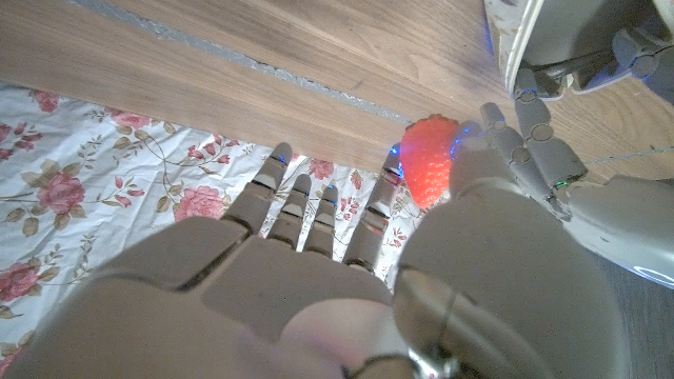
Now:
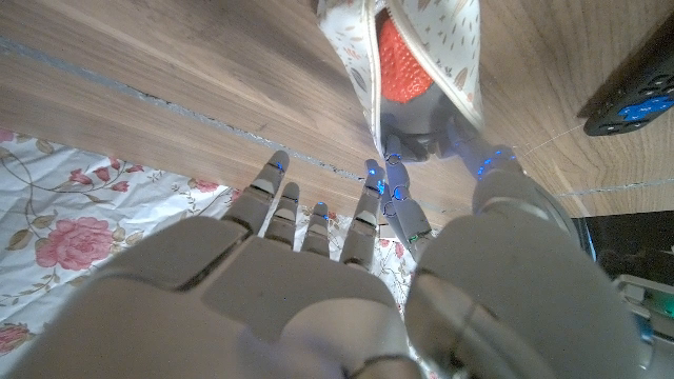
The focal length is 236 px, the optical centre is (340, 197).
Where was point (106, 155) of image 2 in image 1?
[211, 132]
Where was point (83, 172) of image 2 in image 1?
[197, 148]
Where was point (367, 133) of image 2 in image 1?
[477, 74]
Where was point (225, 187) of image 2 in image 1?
[305, 157]
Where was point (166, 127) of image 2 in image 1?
[268, 97]
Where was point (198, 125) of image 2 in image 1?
[296, 90]
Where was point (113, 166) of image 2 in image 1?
[216, 142]
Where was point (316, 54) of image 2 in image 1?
out of view
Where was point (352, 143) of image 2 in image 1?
[452, 91]
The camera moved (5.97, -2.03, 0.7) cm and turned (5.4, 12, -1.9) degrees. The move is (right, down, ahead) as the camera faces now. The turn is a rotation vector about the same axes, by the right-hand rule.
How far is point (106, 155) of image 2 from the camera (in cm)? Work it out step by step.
Same point in image 1: (211, 132)
Lens distortion: small
With the camera's turn undone = (211, 132) rotated by (-5.4, -12, 1.9) degrees = (144, 142)
Shift in x = 144 − 106 = 38 px
Pixels from centre = 144 − 340 = -196 px
Depth = (focal length × move right − pixels from centre × move ahead) / shift = (236 × 5.97 − (-196) × 0.7) / 38 = (1408.92 − (-137.2)) / 38 = 1546.12 / 38 = 40.7 cm
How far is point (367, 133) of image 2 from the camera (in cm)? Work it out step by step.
Same point in image 1: (477, 74)
Lens distortion: small, but non-square pixels can throw off triangulation
Depth by eye ≈ 28.4 cm
